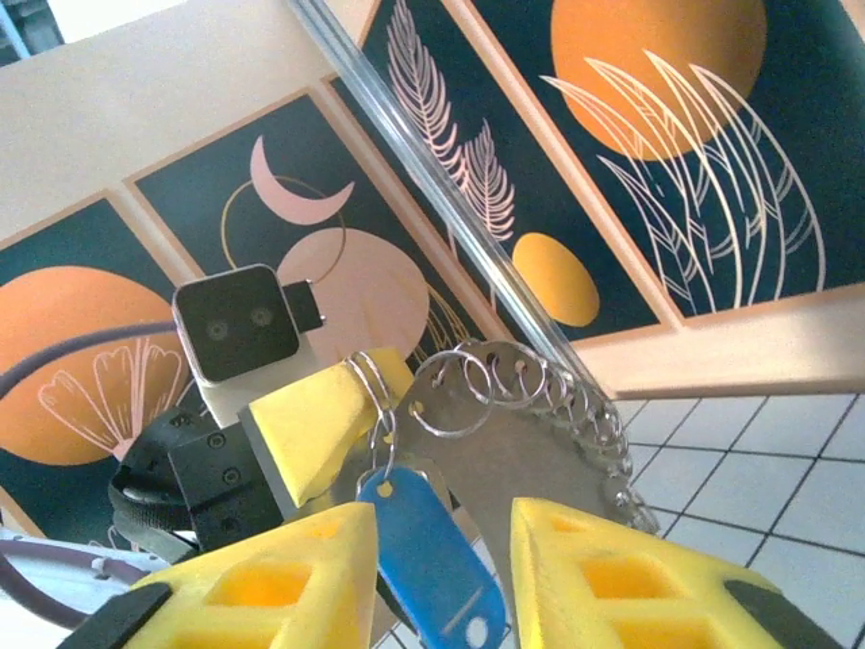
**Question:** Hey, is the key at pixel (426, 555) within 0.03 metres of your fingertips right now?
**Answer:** no

